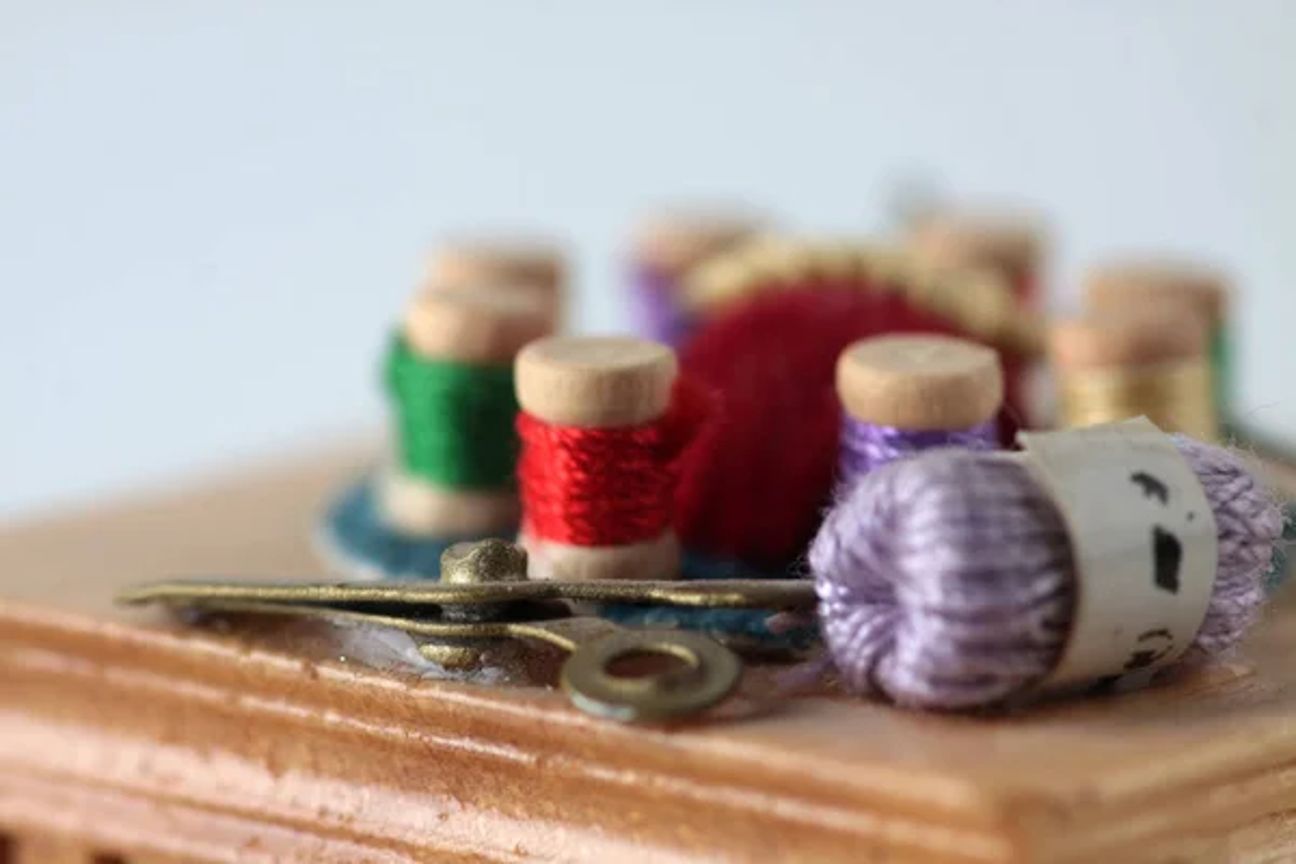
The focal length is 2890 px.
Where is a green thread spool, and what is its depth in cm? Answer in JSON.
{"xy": [456, 409], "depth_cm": 8.8}
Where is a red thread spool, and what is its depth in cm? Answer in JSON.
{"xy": [601, 456], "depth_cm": 8.0}
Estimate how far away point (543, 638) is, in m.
0.078
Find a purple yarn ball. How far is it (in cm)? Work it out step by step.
Pixel: (992, 575)
Opposite edges: (819, 601), (1281, 532)
Span in pixels = sqrt((1281 - 819)^2 + (601 - 532)^2) = 467 px
Real span ≈ 1.2 cm
Depth = focal length * real span / span in pixels = 2890 * 1.2 / 467 = 7.4 cm
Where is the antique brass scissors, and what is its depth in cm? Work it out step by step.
Pixel: (519, 612)
Opposite edges: (124, 592), (811, 605)
Span in pixels = sqrt((811 - 124)^2 + (605 - 592)^2) = 687 px
Real span ≈ 1.8 cm
Depth = focal length * real span / span in pixels = 2890 * 1.8 / 687 = 7.6 cm
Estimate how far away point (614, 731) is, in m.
0.074
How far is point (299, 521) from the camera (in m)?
0.096
